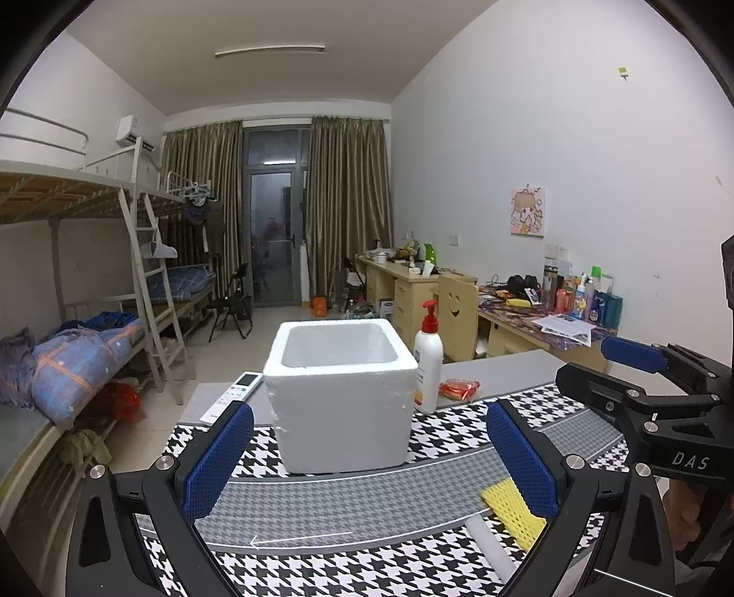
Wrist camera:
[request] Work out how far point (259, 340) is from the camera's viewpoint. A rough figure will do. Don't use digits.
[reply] Two hundred sixty-six centimetres
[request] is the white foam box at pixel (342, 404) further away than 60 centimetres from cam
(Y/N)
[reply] N
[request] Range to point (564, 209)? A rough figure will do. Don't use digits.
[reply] One hundred fourteen centimetres
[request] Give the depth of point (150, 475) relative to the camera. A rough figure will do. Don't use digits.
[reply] Five centimetres
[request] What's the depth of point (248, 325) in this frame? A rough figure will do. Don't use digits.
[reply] Three hundred one centimetres
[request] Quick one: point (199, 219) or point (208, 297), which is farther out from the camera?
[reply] Point (208, 297)
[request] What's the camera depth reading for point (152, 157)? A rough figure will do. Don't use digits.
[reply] Two hundred thirty-nine centimetres
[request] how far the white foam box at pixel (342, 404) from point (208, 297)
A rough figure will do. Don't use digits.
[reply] Three hundred fifty-one centimetres
